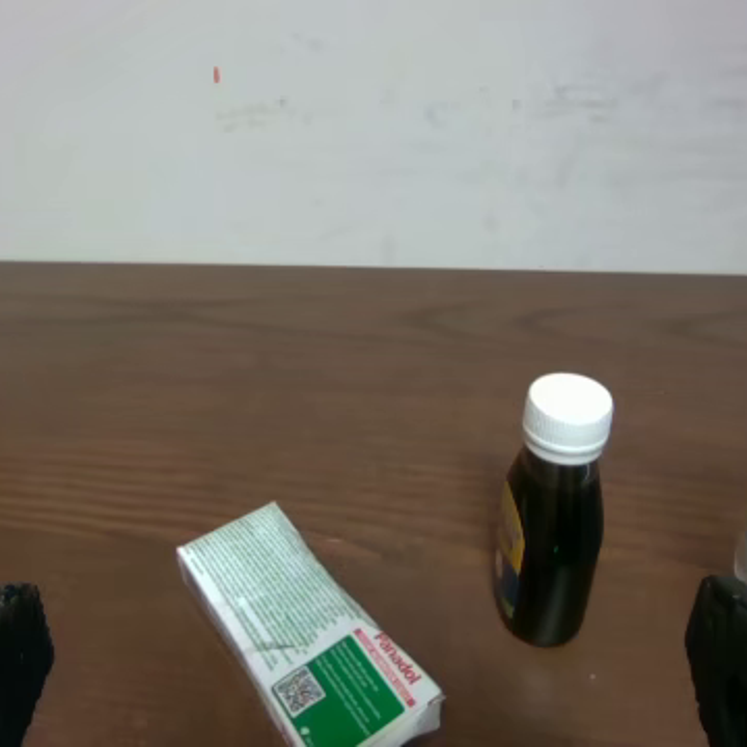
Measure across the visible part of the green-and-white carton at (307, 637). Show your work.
Real span: about 4.6 cm
Opposite edges: (250, 674), (358, 606)
Span in pixels = sqrt((358 - 250)^2 + (674 - 606)^2) = 128 px
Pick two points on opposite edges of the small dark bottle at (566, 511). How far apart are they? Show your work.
Real span: about 3.7 cm
Opposite edges: (501, 499), (602, 519)
Span in pixels = sqrt((602 - 501)^2 + (519 - 499)^2) = 103 px
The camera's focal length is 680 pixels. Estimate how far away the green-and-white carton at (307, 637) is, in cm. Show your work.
Depth = focal length * real span / span in pixels = 680 * 4.6 / 128 = 24.4 cm
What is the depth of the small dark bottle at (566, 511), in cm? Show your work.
Depth = focal length * real span / span in pixels = 680 * 3.7 / 103 = 24.4 cm
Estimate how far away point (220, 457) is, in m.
0.39
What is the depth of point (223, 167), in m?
0.58
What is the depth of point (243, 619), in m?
0.26
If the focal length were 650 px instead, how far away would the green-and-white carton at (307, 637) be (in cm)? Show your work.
Depth = focal length * real span / span in pixels = 650 * 4.6 / 128 = 23.4 cm
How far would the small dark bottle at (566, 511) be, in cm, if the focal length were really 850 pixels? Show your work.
Depth = focal length * real span / span in pixels = 850 * 3.7 / 103 = 30.5 cm
